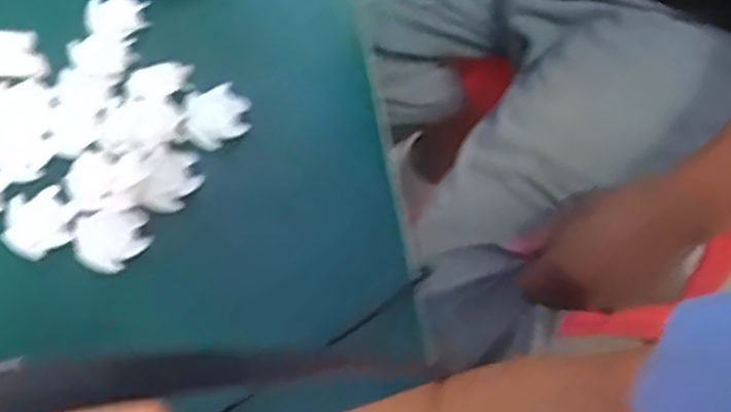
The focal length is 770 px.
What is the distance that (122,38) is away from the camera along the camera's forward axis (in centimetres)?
52.6

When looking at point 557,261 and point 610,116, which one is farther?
point 610,116

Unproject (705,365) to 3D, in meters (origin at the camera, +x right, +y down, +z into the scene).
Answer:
(0.135, 0.063, 0.307)

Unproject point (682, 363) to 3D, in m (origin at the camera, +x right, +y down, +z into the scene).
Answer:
(0.129, 0.064, 0.315)

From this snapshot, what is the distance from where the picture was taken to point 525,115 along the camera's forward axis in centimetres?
66.1

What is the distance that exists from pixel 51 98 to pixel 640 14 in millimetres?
449

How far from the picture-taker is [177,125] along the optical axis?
0.487m

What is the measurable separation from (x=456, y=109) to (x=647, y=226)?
46.3cm

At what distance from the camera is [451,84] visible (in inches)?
36.40

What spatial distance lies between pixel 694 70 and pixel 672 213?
0.515ft

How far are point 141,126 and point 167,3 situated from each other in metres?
0.172

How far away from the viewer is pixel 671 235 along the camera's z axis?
1.700 ft

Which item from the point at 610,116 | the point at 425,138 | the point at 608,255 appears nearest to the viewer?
the point at 608,255

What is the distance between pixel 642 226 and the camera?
1.696 ft

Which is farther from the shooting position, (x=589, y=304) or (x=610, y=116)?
(x=610, y=116)

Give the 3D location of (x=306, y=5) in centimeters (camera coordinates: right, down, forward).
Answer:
(-4.7, -16.0, 61.9)

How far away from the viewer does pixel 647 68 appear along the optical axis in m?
0.617

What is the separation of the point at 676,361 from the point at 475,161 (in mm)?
370

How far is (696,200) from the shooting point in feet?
1.635

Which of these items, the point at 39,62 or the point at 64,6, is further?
the point at 64,6

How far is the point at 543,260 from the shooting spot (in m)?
0.549

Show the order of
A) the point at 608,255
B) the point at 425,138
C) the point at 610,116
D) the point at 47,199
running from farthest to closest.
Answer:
the point at 425,138, the point at 610,116, the point at 608,255, the point at 47,199

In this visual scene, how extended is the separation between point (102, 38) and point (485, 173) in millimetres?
318
